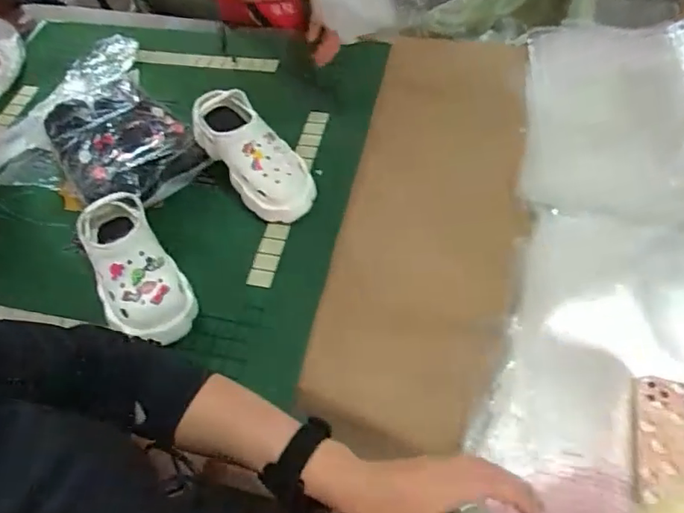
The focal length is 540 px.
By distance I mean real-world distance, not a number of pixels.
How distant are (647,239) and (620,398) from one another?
0.823 feet

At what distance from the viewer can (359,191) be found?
100.2 cm

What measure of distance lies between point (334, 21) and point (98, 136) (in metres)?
0.426

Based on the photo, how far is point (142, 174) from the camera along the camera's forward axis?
2.916 ft

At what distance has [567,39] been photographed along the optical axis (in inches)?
39.87

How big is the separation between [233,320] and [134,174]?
306 millimetres

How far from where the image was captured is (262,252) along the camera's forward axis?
85.9 centimetres

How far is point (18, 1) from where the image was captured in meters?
1.270

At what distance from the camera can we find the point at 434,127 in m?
1.018

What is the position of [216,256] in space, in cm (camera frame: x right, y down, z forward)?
(-19.8, 0.1, 85.5)

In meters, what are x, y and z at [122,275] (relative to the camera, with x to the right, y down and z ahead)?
(-0.308, 0.027, 0.761)

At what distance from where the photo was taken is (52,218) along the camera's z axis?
93.3cm

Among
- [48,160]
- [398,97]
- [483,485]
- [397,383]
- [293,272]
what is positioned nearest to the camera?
[483,485]

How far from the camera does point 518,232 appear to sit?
844 mm

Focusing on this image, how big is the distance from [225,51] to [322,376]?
0.769 metres

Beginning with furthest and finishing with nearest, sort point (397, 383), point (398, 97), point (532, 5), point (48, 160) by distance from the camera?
1. point (532, 5)
2. point (398, 97)
3. point (48, 160)
4. point (397, 383)

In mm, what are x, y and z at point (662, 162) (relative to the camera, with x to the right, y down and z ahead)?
(520, -153, 878)

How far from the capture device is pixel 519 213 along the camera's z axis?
85.2 cm

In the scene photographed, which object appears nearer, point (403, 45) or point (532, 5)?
point (403, 45)

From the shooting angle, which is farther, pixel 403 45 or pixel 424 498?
pixel 403 45

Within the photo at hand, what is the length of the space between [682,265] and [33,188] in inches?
41.32

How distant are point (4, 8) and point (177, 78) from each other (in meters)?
0.490

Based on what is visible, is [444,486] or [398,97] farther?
[398,97]
